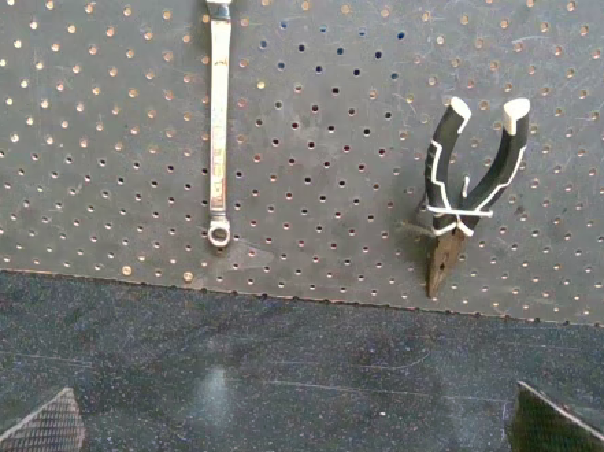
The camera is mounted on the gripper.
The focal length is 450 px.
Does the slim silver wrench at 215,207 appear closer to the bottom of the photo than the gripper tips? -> No
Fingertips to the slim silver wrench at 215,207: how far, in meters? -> 0.259 m
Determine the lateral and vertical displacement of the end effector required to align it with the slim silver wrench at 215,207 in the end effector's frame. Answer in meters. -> Left by 0.068 m and down by 0.051 m
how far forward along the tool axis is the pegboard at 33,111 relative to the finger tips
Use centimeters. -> 24.8 cm
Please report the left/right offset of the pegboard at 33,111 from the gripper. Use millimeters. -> Left by 198 mm
